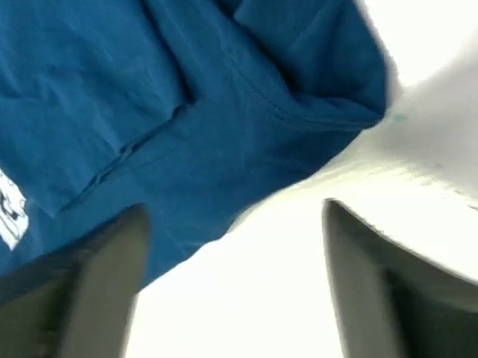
fingertips to the cloth at (151, 44) - 89 mm
